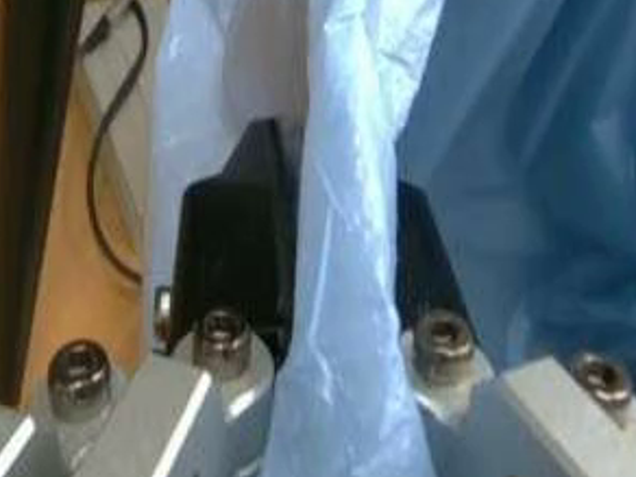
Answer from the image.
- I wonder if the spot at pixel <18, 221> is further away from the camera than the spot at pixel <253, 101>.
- yes
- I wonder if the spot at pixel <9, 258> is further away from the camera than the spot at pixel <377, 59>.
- yes
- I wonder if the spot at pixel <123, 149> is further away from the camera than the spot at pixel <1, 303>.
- yes
